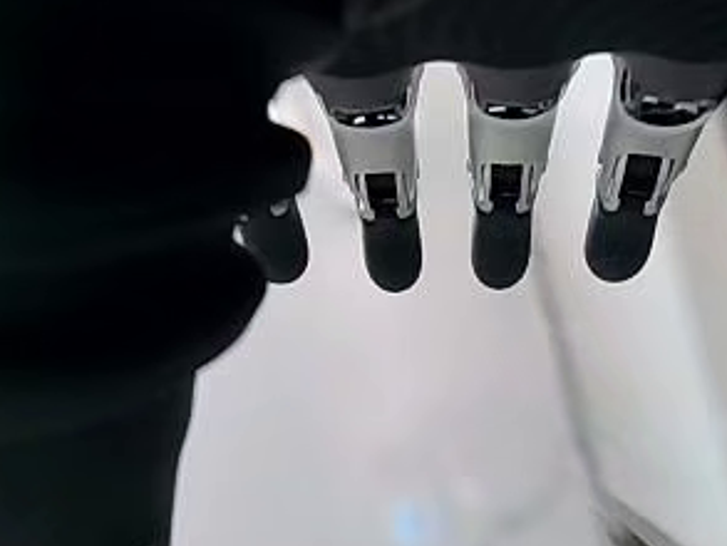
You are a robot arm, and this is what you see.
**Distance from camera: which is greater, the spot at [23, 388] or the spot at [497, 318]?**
spot at [497, 318]

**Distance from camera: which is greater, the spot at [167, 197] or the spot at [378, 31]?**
spot at [378, 31]

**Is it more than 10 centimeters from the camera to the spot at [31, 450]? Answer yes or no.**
No.

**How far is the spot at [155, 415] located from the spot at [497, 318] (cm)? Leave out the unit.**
81.3

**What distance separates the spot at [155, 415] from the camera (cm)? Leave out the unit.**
7.1

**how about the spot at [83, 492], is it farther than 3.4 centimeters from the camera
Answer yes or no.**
Yes.

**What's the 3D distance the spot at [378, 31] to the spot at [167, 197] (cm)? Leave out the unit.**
3.5

